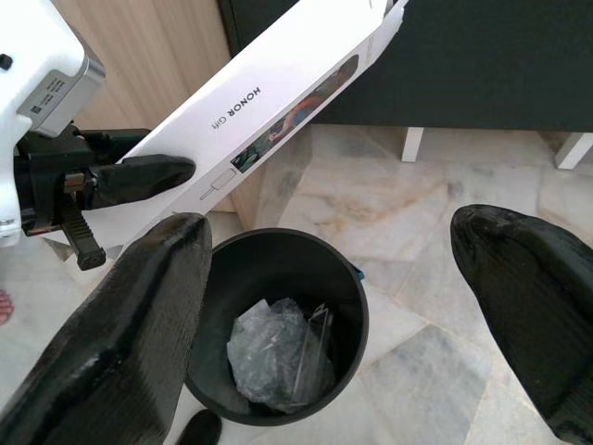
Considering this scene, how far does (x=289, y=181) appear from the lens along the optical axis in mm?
1041

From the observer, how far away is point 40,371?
5.5cm

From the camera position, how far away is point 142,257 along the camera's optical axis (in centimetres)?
7.0

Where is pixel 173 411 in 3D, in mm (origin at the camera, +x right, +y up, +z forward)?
(-25, -39, 76)

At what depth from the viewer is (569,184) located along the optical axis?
931 millimetres

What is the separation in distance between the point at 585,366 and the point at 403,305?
819 mm

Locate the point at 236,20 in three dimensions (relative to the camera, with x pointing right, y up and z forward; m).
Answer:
(-0.103, 0.353, 0.666)

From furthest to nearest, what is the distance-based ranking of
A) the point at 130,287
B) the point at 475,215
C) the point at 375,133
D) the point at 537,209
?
the point at 375,133
the point at 537,209
the point at 475,215
the point at 130,287

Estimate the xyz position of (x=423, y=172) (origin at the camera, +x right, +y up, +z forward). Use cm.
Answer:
(34.8, 12.2, 100.0)

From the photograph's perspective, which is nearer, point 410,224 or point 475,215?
point 475,215

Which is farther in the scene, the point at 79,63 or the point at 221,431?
the point at 221,431

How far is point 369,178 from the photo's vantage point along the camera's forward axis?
1.014 m

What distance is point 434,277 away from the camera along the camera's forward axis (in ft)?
2.824

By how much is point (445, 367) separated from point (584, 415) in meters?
0.798

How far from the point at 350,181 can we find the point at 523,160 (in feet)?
1.496

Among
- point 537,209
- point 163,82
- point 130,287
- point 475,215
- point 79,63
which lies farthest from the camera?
point 537,209

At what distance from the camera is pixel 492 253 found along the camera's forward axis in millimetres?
83

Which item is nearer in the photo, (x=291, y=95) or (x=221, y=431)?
(x=291, y=95)

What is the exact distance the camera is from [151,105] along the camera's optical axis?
641mm

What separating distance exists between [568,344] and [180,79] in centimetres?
61.5

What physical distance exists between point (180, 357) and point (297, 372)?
2.380 feet

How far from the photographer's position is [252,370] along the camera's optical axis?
741 millimetres

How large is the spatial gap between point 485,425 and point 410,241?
401mm
